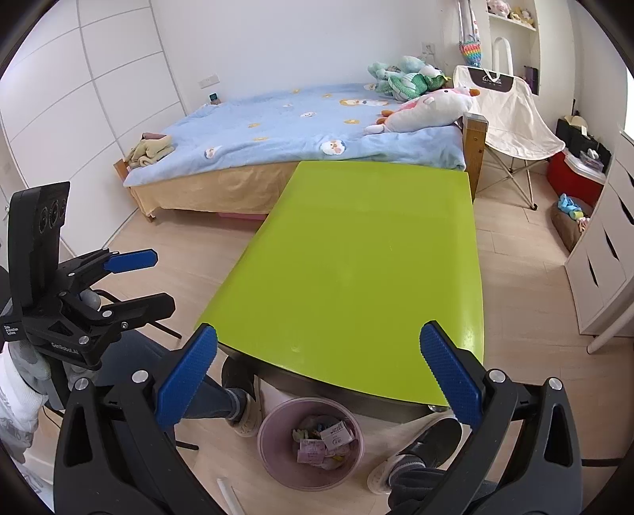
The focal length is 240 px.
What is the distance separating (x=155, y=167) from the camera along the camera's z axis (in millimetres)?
1061

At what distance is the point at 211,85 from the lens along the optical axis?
5.644 feet

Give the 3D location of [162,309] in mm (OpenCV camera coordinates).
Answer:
(-102, 35, 136)

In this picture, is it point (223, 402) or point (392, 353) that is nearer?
point (392, 353)

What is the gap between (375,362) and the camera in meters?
0.298

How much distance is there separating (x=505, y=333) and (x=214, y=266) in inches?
47.72

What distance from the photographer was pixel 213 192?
1.008 meters

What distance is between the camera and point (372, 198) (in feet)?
1.762

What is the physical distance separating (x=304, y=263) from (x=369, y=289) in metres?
0.129

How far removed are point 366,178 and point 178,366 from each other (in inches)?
23.71

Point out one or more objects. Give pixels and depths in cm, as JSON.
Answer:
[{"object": "pink bin", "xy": [274, 432], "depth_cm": 43.0}, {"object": "collected trash", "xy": [323, 440], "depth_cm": 46.5}]

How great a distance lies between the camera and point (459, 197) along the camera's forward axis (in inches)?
19.46

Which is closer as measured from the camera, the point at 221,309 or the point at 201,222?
the point at 221,309

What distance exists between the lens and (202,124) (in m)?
1.381

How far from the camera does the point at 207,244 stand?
1.182 m

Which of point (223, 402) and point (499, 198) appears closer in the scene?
point (223, 402)

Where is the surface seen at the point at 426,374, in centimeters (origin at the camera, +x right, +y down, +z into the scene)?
(14.4, 15.5, 27.0)

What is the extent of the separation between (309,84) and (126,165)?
1470 mm
